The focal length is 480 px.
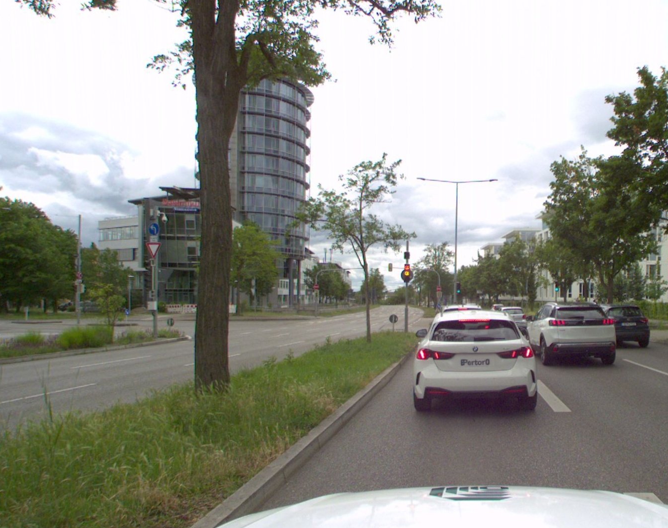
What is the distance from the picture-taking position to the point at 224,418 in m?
5.79

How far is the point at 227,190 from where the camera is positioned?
729 centimetres

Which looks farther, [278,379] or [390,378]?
[390,378]

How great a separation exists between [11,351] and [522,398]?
1684 centimetres

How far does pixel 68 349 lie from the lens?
20.3 meters

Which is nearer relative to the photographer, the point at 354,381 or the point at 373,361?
the point at 354,381

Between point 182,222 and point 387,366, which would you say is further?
point 182,222

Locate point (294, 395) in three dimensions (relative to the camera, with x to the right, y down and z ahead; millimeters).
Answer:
(-460, 1748, 6761)

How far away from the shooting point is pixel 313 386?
7587mm

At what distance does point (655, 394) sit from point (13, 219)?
64.4 metres

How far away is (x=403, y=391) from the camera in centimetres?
859

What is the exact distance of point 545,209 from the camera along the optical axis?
3119 cm

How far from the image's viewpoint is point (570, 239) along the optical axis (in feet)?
97.0

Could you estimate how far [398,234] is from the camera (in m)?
15.9

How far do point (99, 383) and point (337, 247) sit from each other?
8298 millimetres

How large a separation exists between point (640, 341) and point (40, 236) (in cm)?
6653

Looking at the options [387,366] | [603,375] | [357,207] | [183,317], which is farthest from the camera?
[183,317]

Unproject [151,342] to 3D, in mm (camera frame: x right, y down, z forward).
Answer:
(-7482, 3474, 23670)

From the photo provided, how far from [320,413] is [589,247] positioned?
92.5 ft

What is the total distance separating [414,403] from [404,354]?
7.14 meters

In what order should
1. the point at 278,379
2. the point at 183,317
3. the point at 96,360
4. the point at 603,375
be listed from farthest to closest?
the point at 183,317
the point at 96,360
the point at 603,375
the point at 278,379

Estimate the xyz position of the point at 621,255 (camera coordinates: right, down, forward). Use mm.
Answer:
(18836, -715, 28450)

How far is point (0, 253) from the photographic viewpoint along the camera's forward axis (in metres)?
57.9
